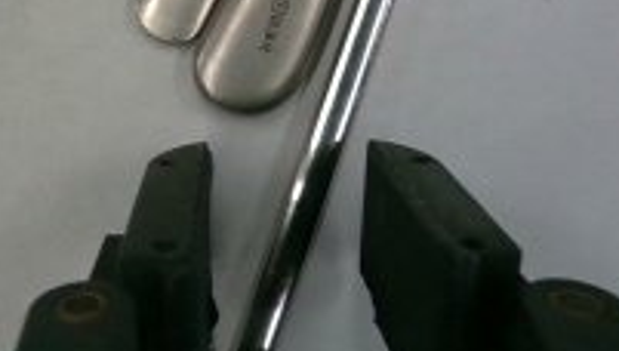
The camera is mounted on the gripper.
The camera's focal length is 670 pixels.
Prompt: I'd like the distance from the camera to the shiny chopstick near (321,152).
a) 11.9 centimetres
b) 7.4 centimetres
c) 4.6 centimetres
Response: a

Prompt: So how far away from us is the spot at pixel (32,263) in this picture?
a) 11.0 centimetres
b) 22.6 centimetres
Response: a

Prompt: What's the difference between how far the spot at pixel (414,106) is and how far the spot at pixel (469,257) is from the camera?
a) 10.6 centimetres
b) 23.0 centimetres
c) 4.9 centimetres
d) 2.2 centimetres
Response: c

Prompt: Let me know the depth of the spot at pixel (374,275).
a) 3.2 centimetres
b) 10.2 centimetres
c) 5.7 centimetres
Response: b

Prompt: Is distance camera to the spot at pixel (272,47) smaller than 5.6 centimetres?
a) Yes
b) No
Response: b

